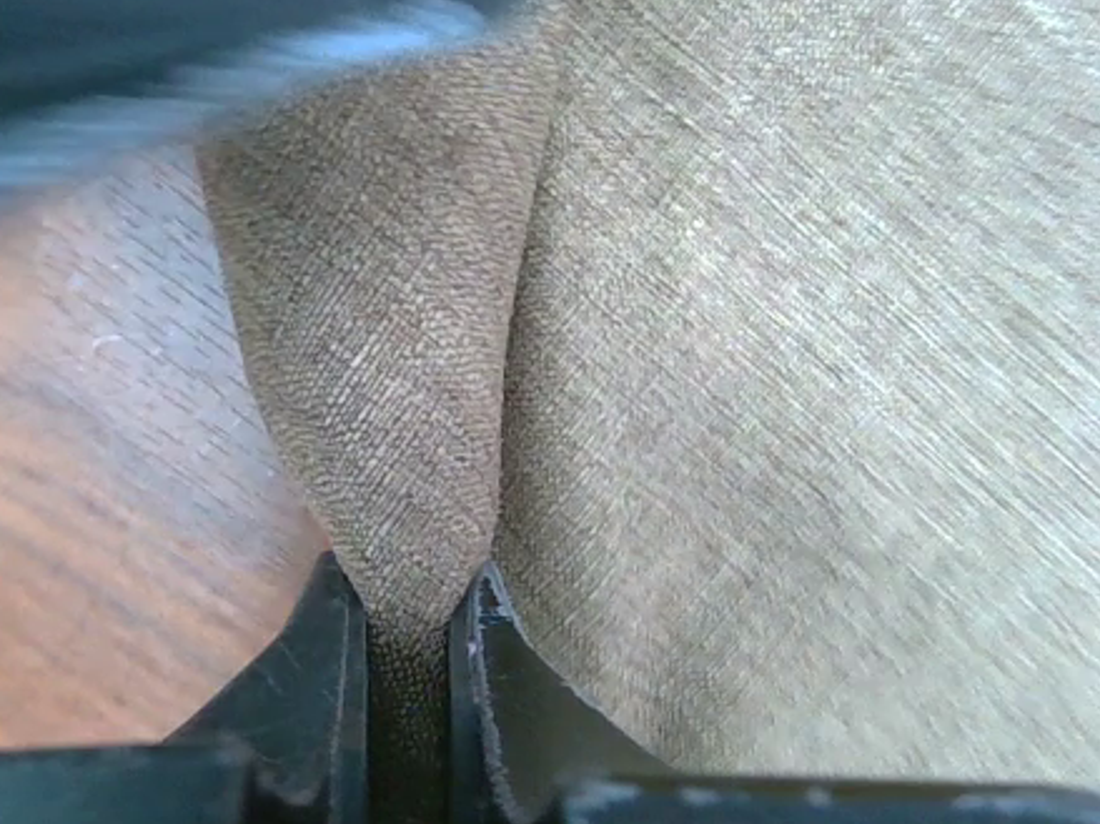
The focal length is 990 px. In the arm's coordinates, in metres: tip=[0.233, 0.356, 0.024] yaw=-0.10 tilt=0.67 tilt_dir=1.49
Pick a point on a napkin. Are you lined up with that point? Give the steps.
Napkin: pixel (805, 346)
Going straight down, the gripper lands at: (414, 580)
Offset right in the image ≈ 0.061 m
Offset up in the image ≈ 0.034 m
Image right, in the arm's axes = (cos(yaw), sin(yaw)) = (cos(-0.10), sin(-0.10)) = (0.995, -0.100)
Image up, in the arm's axes = (-sin(yaw), cos(yaw)) = (0.100, 0.995)
Move = offset right × image right + offset up × image up = 0.061 × (0.995, -0.100) + 0.034 × (0.100, 0.995) = (0.064, 0.028) m
Target = tip + move = (0.233, 0.356) + (0.064, 0.028) = (0.297, 0.384) m
Length of the move = √(0.064² + 0.028²) = 0.070 m
Lined up (within 0.02 m)? 0.070 ≥ 0.02, so no
